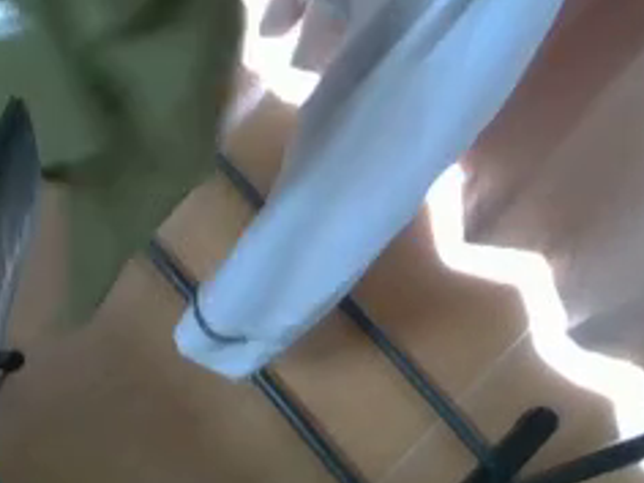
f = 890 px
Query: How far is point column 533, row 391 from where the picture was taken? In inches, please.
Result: Point column 533, row 391 sits about 45.9in away.
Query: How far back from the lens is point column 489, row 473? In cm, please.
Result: Roughly 110.7cm.
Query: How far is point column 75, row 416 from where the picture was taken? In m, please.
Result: Close to 1.024m.
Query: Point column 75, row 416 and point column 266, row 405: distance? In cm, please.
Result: Estimated: 22.3cm.
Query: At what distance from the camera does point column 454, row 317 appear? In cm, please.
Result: 117.8cm from the camera.
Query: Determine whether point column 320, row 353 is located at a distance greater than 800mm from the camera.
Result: yep
